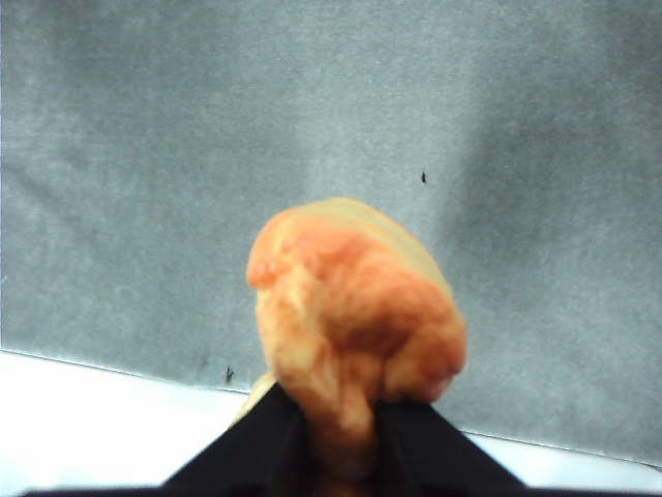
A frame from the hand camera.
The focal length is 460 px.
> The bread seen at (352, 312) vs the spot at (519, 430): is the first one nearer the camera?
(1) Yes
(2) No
(1)
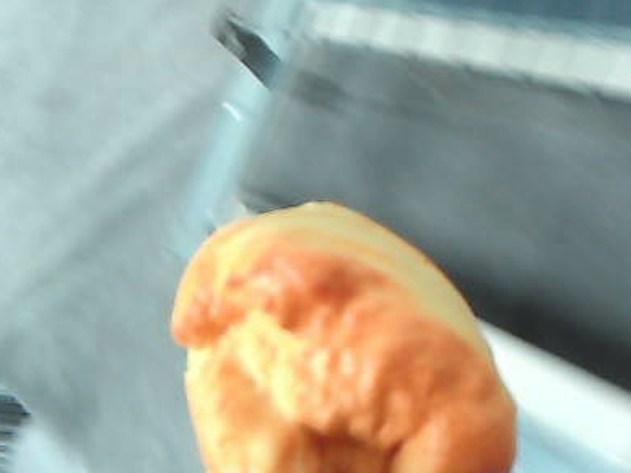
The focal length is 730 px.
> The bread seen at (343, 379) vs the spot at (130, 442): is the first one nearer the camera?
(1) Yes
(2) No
(1)
